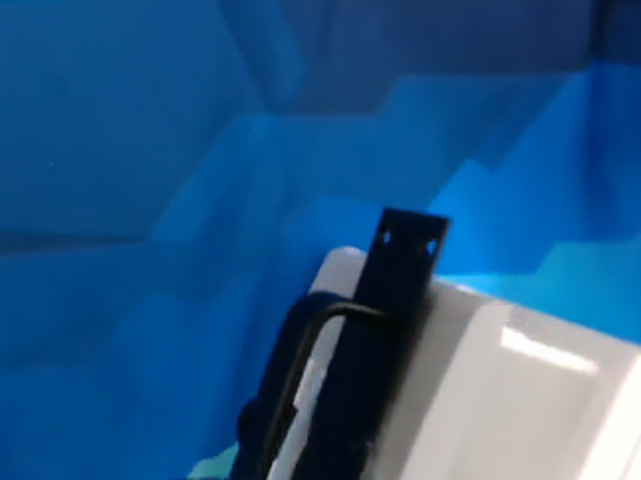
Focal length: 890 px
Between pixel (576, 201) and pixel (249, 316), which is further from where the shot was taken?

Pixel (576, 201)

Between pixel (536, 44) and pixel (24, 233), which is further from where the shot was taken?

Pixel (536, 44)

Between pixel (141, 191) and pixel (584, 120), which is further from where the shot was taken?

Pixel (584, 120)

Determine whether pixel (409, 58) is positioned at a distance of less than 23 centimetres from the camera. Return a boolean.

False

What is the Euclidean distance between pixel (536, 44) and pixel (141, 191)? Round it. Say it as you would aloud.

Twenty-two centimetres

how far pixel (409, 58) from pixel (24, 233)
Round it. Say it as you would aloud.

Twenty centimetres

